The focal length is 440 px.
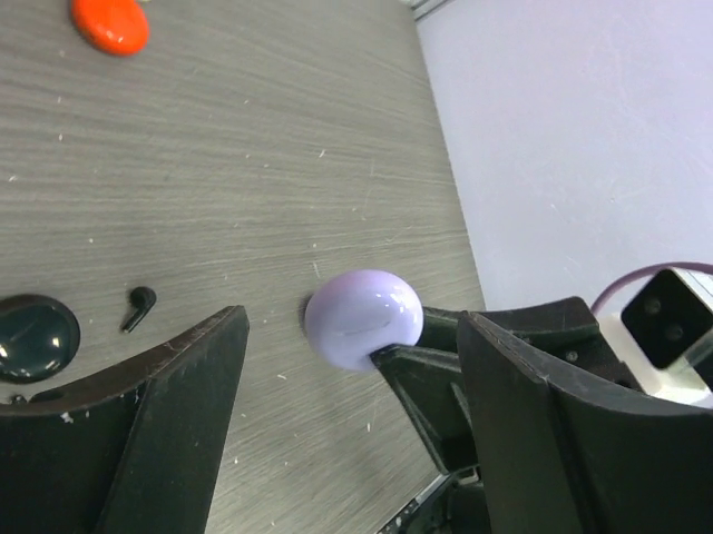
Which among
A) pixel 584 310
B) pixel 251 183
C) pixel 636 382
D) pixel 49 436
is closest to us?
pixel 49 436

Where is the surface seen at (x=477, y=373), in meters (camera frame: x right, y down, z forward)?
(0.035, 0.030, 0.125)

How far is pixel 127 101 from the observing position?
1.060 ft

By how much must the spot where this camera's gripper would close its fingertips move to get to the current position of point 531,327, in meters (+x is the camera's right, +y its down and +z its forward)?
(0.091, 0.013, 0.070)

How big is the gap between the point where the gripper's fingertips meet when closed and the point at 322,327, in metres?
0.032

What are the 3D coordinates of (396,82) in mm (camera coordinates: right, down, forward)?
(59, -281, 656)

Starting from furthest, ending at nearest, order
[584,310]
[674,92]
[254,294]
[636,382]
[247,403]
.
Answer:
[674,92]
[254,294]
[247,403]
[584,310]
[636,382]

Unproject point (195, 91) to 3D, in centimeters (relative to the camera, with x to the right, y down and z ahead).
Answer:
(-13.9, -15.2, 37.3)

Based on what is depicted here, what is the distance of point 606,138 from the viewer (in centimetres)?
63.3

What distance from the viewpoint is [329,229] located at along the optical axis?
0.467 m

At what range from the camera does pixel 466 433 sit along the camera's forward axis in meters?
0.211

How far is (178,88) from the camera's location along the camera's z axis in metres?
0.360

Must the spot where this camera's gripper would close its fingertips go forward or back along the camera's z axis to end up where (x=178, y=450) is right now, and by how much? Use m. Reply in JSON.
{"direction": "back", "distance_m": 0.057}

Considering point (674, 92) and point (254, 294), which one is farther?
point (674, 92)

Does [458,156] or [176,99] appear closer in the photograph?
[176,99]

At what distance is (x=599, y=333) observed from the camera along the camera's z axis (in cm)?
22.4

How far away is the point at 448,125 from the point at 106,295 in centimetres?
64.0

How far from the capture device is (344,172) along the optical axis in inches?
20.06

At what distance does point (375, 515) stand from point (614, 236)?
1.670 feet

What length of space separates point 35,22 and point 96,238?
14.9 cm

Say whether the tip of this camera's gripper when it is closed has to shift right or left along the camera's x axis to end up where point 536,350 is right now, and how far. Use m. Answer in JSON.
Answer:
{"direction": "right", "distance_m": 0.046}

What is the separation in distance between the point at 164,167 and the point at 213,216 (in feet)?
0.171

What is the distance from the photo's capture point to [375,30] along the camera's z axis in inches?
25.46

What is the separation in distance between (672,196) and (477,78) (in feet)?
1.162

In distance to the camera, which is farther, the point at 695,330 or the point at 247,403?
the point at 247,403

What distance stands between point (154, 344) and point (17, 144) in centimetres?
14.9

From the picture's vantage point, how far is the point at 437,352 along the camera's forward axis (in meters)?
0.184
